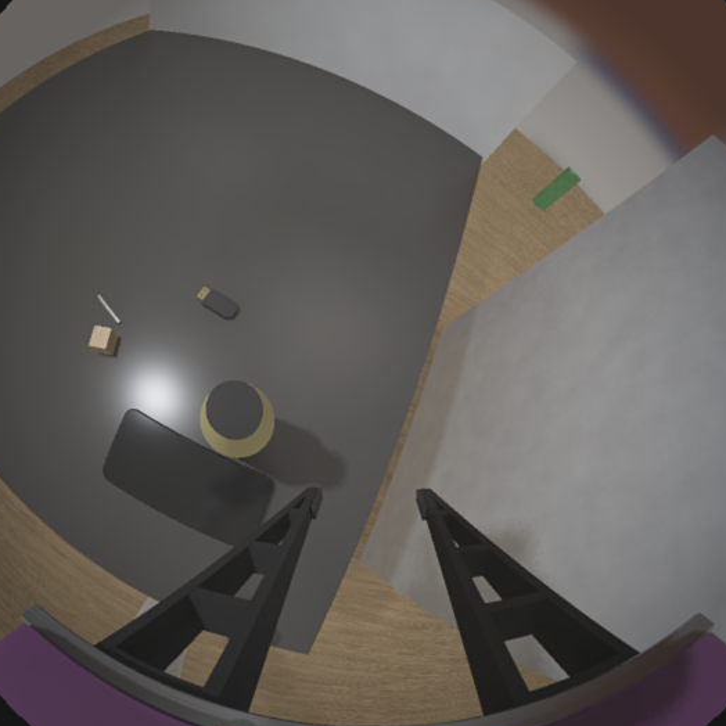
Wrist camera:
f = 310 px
What's the camera's distance to the phone at (186, 480)? (in meters) A rough figure will do.
Answer:
0.24 m
The plug at (218, 302) further away than the spot at pixel (626, 460)? Reply YES or NO.
Answer:
NO
Taking depth into account, what's the distance between the plug at (218, 302) and the block at (103, 340)? (in meters) A rough figure will do.
Answer:
0.13 m
What is the Euclidean distance between the bottle at (237, 419) and the spot at pixel (410, 51)? (in meters) A rough figure will do.
Answer:
0.80 m
Which one's further back, the block at (103, 340) or the bottle at (237, 419)?
Answer:
the block
How much farther away does the spot at pixel (474, 216) sit than the spot at pixel (220, 143)? (in meters) A rough figure will do.
Answer:
1.38 m
